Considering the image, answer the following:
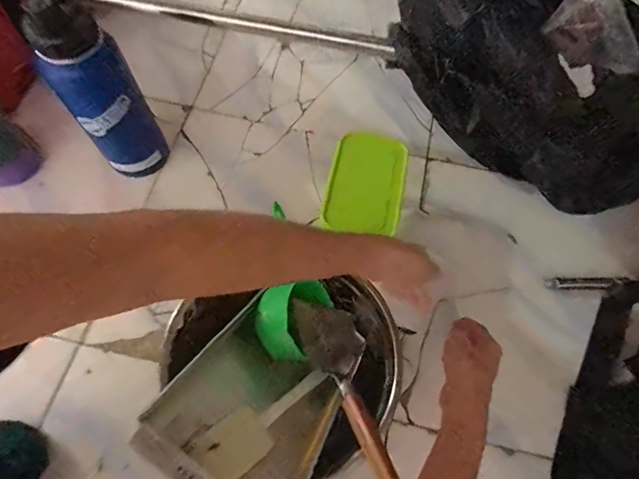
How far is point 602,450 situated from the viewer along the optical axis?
1.480 feet

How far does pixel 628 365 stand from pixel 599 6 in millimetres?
447

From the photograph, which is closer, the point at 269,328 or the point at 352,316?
the point at 269,328

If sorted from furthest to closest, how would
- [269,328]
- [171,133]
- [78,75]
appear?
[171,133] > [78,75] > [269,328]

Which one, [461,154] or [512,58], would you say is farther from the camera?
[461,154]

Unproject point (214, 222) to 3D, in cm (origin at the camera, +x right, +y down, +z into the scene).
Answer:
(-6.5, -1.1, 25.1)

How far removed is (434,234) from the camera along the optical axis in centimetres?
57.1

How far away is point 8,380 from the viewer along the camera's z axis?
0.482 meters

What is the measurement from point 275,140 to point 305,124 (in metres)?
0.060

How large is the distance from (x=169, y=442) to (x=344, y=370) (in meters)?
0.182

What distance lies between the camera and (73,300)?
0.196 m

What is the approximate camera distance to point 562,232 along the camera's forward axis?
669 mm

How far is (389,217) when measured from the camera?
1.607ft

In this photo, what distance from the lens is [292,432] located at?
0.389 meters

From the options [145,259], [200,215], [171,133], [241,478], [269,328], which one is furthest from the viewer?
[171,133]

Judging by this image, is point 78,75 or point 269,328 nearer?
point 269,328

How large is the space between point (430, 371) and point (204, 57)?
0.652 metres

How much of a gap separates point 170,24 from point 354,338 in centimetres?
64.7

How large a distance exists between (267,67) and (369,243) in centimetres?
48.7

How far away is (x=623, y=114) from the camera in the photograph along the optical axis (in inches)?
19.76

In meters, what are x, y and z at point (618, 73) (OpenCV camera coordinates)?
(0.375, -0.208, 0.503)

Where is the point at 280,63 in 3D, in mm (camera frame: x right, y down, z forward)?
(-69, -312, 719)

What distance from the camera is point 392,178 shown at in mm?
510
